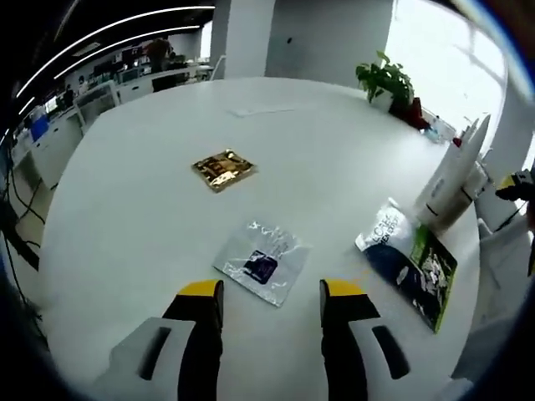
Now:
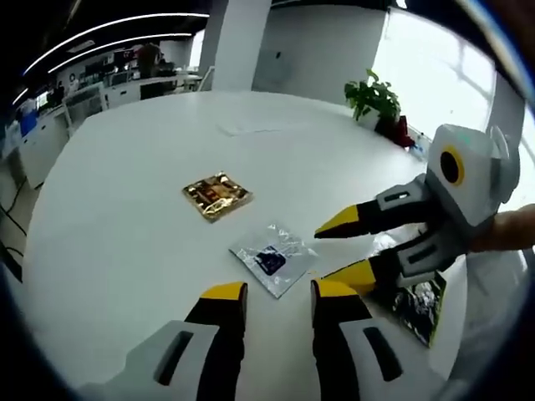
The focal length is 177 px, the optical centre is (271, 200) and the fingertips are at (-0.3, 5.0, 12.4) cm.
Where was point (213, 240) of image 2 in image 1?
[218, 212]
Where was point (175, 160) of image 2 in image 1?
[186, 142]
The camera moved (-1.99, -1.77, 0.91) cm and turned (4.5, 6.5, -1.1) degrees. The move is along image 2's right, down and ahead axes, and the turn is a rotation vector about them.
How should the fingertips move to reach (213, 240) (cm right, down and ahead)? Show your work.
Match in image 1: (218, 212)
Lens distortion: too large to triangulate
Depth ≈ 15.6 cm
Right of the camera ≈ -5.4 cm
Down from the camera ≈ 3.7 cm
From the fingertips = (right, down, depth) - fingertips = (-5.4, 3.7, 15.6) - (-0.3, 5.0, 12.4) = (-5.1, -1.3, 3.2) cm
Between the fingers? no
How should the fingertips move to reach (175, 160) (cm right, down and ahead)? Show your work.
Match in image 1: (186, 142)
Lens distortion: too large to triangulate
Depth ≈ 23.6 cm
Right of the camera ≈ -14.6 cm
Down from the camera ≈ -6.0 cm
From the fingertips = (right, down, depth) - fingertips = (-14.6, -6.0, 23.6) - (-0.3, 5.0, 12.4) = (-14.3, -11.0, 11.2) cm
Between the fingers? no
